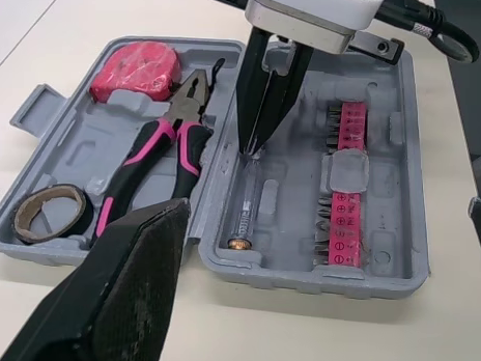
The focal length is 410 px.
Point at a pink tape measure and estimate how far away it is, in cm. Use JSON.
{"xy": [133, 71], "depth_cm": 31.7}
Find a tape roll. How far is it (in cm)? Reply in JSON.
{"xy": [50, 213], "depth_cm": 25.2}
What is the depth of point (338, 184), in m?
0.24
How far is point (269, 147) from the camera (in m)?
0.27
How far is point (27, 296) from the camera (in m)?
0.22
